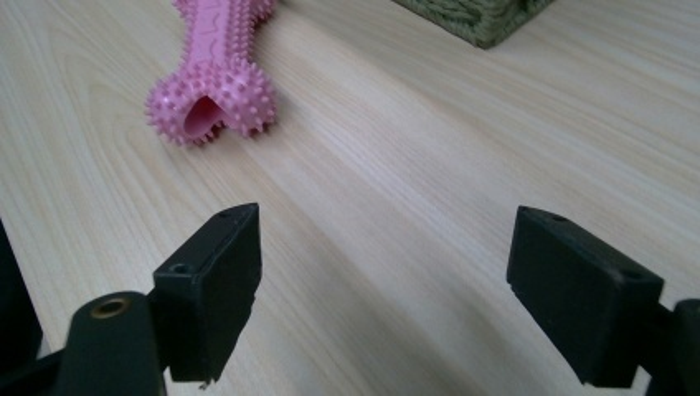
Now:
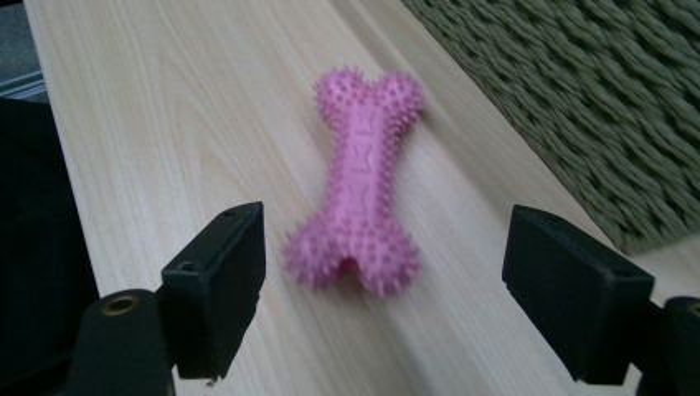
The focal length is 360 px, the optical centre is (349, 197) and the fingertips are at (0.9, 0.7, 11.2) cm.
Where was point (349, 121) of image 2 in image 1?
[198, 3]
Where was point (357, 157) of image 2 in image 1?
[205, 23]
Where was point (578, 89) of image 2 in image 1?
out of view
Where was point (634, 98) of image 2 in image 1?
out of view
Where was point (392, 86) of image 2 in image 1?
out of view
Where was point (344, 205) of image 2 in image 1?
[194, 58]
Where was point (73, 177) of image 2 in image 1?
out of view
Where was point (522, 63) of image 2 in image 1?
out of view
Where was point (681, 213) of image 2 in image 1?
out of view
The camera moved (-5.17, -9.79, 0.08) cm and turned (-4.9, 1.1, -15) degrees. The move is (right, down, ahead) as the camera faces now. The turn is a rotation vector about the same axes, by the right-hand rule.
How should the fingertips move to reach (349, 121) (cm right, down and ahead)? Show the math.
In image 1: (198, 3)
Lens distortion: small
Corrected for the turn = (198, 3) rotated by (4.9, -1.1, 15) degrees = (244, -76)
Disparity in y = -76 − 121 = -197 px
Pixels from centre = -76 − 197 = -273 px
Depth = (focal length × move down − pixels from centre × move ahead) ÷ disparity = (360 × (-9.79) − (-273) × 0.08) ÷ (-197) = (-3524.4 − (-21.84)) ÷ (-197) = -3502.56 ÷ (-197) = 17.8 cm
Right of the camera = (x − centre x) × depth ÷ focal length = (349 − 349) × 17.8 ÷ 360 = 0.0 cm
Down from the camera = (y − centre y) × depth ÷ focal length = (121 − 197) × 17.8 ÷ 360 = -3.8 cm
From the fingertips = (right, down, depth) − fingertips = (0.0, -3.8, 17.8) − (0.9, 0.7, 11.2) = (-0.9, -4.5, 6.6) cm
Between the fingers? no
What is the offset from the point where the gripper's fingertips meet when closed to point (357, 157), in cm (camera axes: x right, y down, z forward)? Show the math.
In image 1: (205, 23)
Lens distortion: small
Corrected for the turn = (205, 23) rotated by (4.9, -1.1, 15) degrees = (247, -53)
Disparity in y = -53 − 157 = -210 px
Pixels from centre = -53 − 197 = -250 px
Depth = (focal length × move down − pixels from centre × move ahead) ÷ disparity = (360 × (-9.79) − (-250) × 0.08) ÷ (-210) = (-3524.4 − (-20)) ÷ (-210) = -3504.4 ÷ (-210) = 16.7 cm
Right of the camera = (x − centre x) × depth ÷ focal length = (357 − 349) × 16.7 ÷ 360 = 0.4 cm
Down from the camera = (y − centre y) × depth ÷ focal length = (157 − 197) × 16.7 ÷ 360 = -1.9 cm
From the fingertips = (right, down, depth) − fingertips = (0.4, -1.9, 16.7) − (0.9, 0.7, 11.2) = (-0.5, -2.6, 5.5) cm
Between the fingers? no
